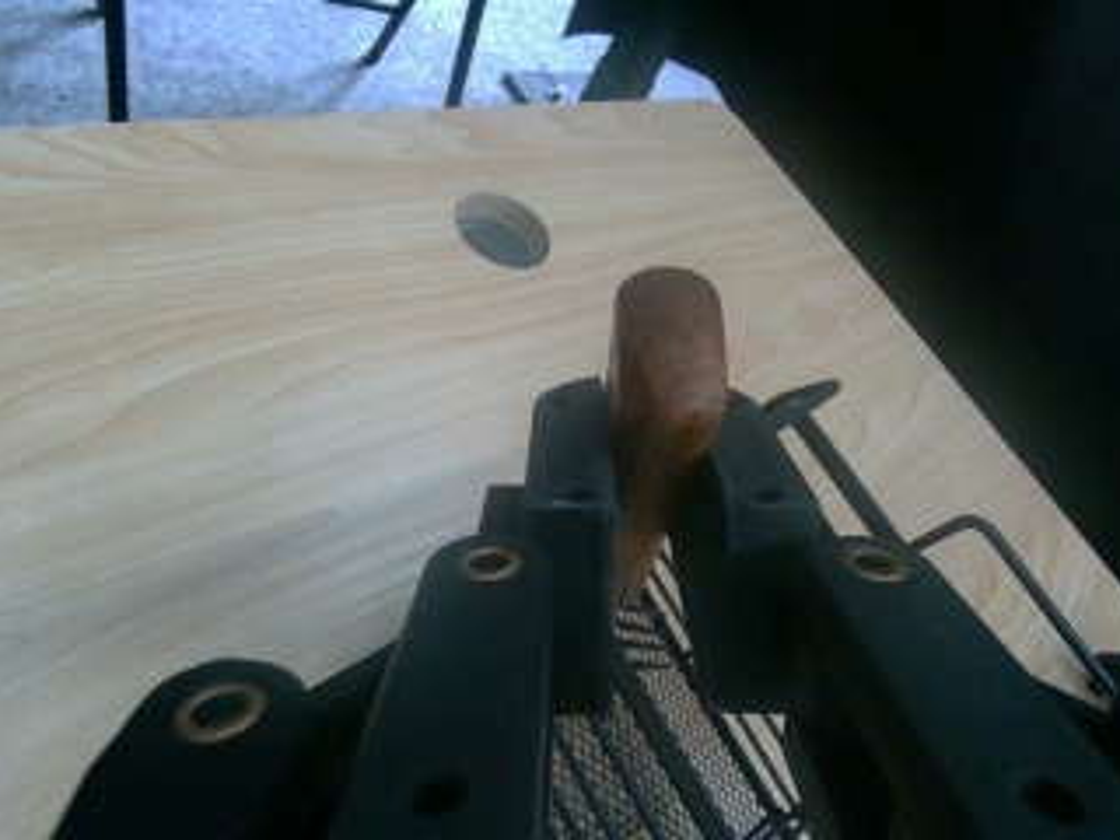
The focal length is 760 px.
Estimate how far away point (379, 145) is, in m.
0.366
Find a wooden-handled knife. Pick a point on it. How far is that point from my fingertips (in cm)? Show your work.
Where the fingertips would meet: at (631, 471), depth ~ 11.4 cm
Wooden-handled knife: at (666, 355), depth ~ 8.4 cm
Ahead = object depth - fingertip depth = 8.4 - 11.4 = -3.0 cm
Right of the fingertips ~ 0.1 cm
Down from the fingertips ~ -1.5 cm
Distance = sqrt(ahead**2 + right**2 + down**2) = sqrt((-3.0)**2 + 0.1**2 + (-1.5)**2) = 3.4 cm
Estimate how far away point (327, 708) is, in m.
0.063
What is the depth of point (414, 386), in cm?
30.1
